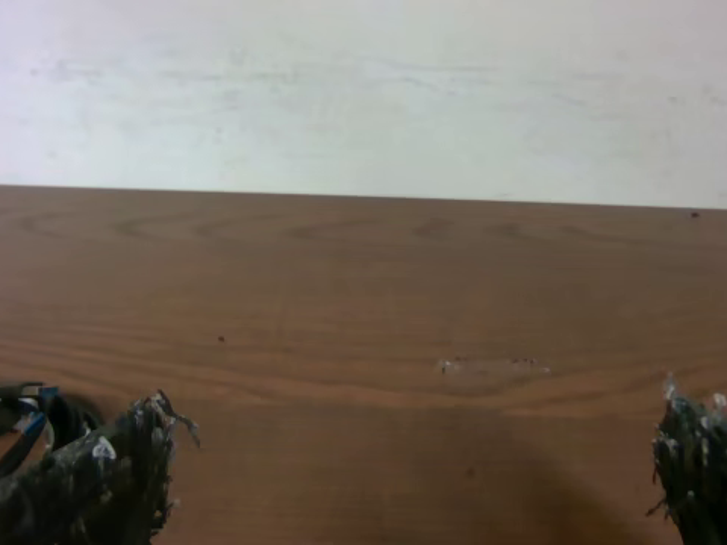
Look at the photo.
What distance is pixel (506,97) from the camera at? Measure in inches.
21.4 in
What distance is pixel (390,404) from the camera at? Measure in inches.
12.9 in
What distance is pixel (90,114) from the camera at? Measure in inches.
23.9 in
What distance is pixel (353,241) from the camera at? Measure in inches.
20.6 in
